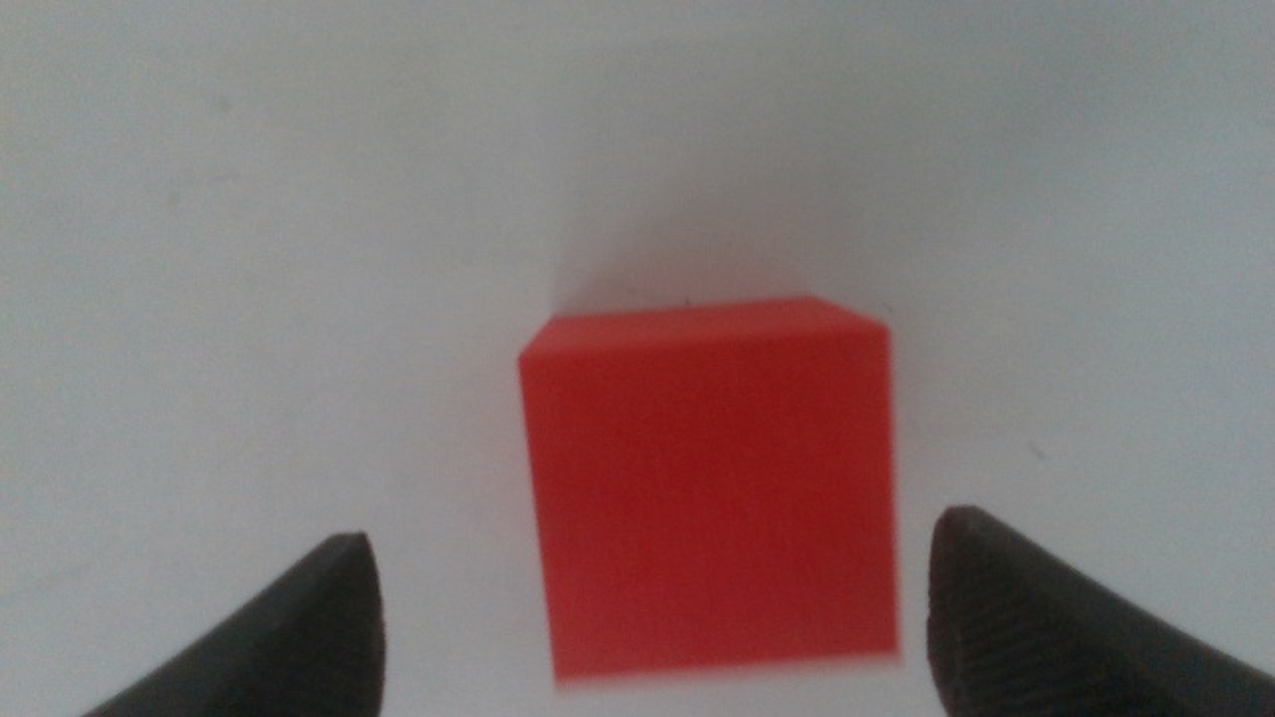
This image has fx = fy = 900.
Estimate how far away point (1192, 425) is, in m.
0.170
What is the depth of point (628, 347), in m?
0.127
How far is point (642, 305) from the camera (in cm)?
16.6
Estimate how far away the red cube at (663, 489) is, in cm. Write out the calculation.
Physical size ≈ 5.3 cm
Edges: (534, 499), (891, 473)
Size in pixels = √((891 - 534)² + (499 - 473)²) = 358 px
Depth = focal length · physical size / size in pixels = 900 · 5.3 / 358 = 13.3 cm
